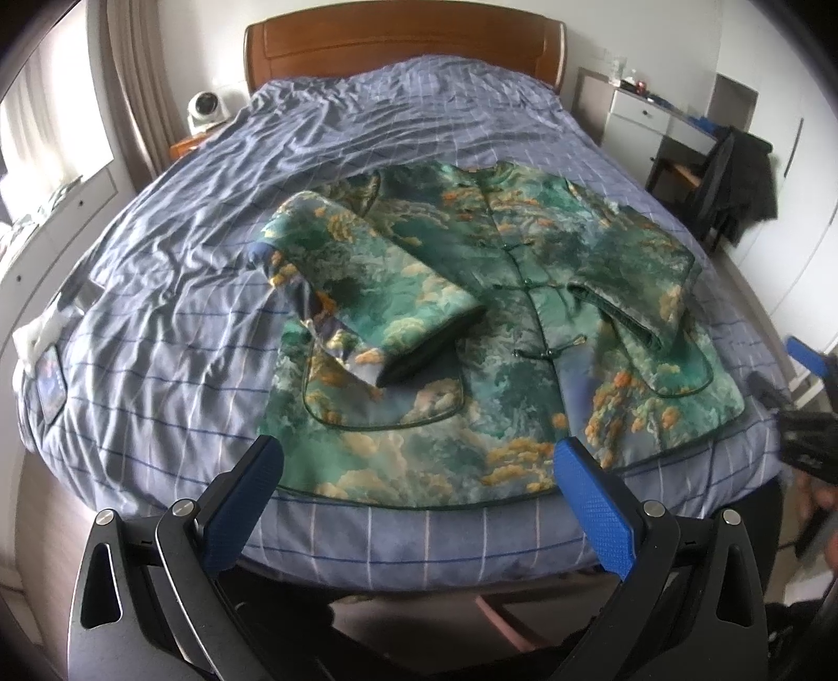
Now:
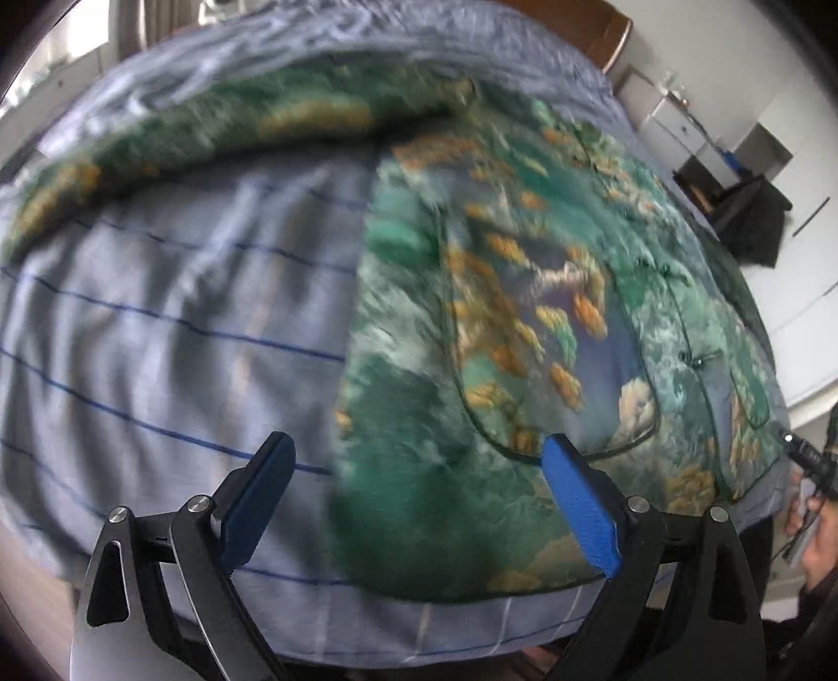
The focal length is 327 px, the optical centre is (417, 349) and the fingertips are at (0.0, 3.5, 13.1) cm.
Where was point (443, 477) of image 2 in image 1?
[291, 432]
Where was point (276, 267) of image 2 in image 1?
[246, 354]
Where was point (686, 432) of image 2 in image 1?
[506, 411]
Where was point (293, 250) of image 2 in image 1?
[253, 345]
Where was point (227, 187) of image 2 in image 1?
[222, 314]
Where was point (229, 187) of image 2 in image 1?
[223, 314]
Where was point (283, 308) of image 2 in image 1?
[249, 373]
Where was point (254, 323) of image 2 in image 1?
[237, 382]
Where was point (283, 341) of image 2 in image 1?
[249, 387]
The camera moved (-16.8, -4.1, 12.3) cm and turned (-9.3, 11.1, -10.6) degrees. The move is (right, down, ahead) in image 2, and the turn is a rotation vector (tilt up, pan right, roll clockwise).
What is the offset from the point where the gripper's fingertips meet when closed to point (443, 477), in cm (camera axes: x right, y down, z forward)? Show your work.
Match in image 1: (291, 432)
Lens distortion: too large to triangulate
Estimated depth ≈ 11.3 cm
Right of the camera ≈ 1.0 cm
Down from the camera ≈ 4.7 cm
Offset = (right, down, depth) − fingertips = (1.0, 4.7, 11.3) − (0.0, 3.5, 13.1) = (1.0, 1.2, -1.8) cm
Between the fingers? yes
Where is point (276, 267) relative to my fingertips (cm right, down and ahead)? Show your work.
Match in image 1: (246, 354)
Lens distortion: too large to triangulate
Estimated depth ≈ 15.3 cm
Right of the camera ≈ -7.2 cm
Down from the camera ≈ -4.2 cm
Offset = (right, down, depth) − fingertips = (-7.2, -4.2, 15.3) − (0.0, 3.5, 13.1) = (-7.2, -7.7, 2.2) cm
Between the fingers? no
